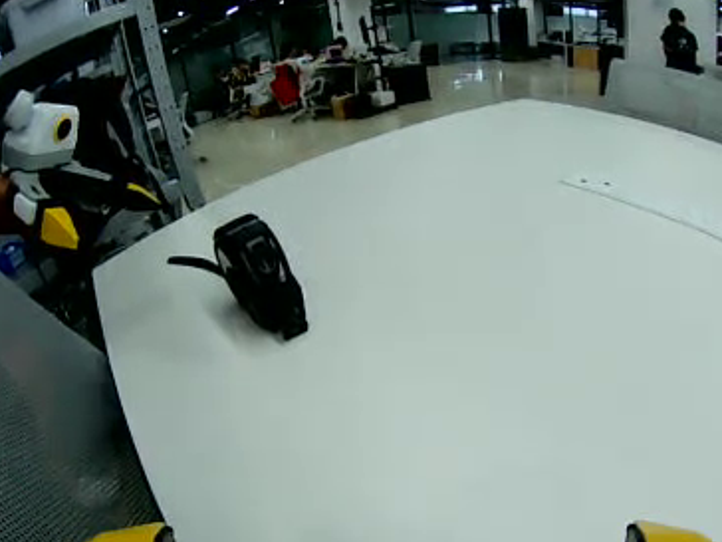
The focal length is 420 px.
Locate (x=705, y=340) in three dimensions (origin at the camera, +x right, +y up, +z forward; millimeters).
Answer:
(266, -44, 243)

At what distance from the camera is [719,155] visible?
0.62 meters

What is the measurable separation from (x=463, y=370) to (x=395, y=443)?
0.07 meters

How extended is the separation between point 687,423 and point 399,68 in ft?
16.75

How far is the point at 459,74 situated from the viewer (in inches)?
212.21

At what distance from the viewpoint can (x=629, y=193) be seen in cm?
47.4

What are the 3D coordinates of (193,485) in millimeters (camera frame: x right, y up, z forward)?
(-110, -131, 226)

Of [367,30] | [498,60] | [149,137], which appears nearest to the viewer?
[149,137]

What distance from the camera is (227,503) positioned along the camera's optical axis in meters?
0.21

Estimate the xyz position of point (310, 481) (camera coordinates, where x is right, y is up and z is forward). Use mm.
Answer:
(-31, -120, 219)

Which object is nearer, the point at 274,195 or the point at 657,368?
the point at 657,368

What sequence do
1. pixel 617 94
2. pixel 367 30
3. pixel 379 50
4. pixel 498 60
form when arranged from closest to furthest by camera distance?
pixel 617 94 < pixel 379 50 < pixel 367 30 < pixel 498 60

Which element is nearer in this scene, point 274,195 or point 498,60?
point 274,195

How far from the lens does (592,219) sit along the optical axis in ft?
1.39

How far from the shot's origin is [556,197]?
0.48 metres

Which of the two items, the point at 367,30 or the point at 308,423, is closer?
the point at 308,423

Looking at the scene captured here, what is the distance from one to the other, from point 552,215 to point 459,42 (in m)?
6.56

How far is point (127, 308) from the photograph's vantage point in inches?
17.34

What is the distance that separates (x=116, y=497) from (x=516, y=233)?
0.44 metres

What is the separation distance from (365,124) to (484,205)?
4.02 meters

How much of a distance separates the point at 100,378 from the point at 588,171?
0.68 meters

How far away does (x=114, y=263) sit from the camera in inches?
22.82

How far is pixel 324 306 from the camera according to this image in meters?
0.36
